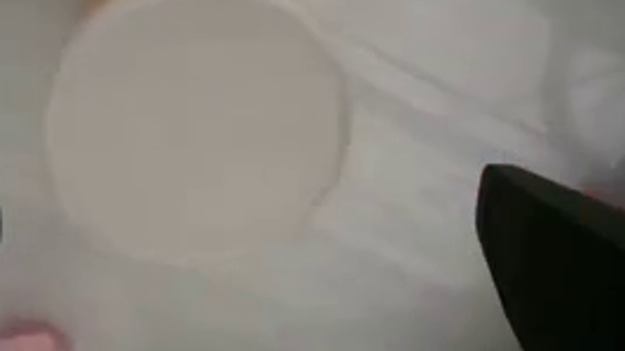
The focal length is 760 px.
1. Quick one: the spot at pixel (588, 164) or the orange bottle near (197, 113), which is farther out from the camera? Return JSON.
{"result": "spot at pixel (588, 164)"}
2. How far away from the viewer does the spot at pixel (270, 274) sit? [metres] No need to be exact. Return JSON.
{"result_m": 0.21}
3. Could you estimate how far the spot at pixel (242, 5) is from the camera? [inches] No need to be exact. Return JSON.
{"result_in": 4}
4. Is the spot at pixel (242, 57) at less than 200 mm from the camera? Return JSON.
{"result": true}
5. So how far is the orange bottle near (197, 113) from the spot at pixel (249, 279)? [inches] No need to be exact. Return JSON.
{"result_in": 4}
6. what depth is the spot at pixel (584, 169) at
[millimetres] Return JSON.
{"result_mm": 207}
